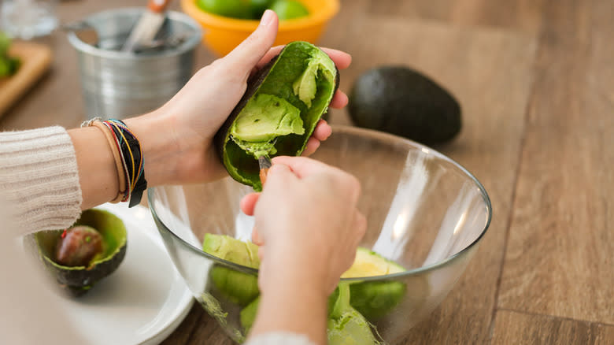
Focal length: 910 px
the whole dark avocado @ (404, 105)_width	6.1 cm
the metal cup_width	12.0 cm
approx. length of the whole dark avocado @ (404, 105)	10.4 cm
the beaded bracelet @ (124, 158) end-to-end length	6.2 cm
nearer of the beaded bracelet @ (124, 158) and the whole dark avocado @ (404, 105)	the beaded bracelet
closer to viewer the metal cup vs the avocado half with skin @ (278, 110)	the avocado half with skin
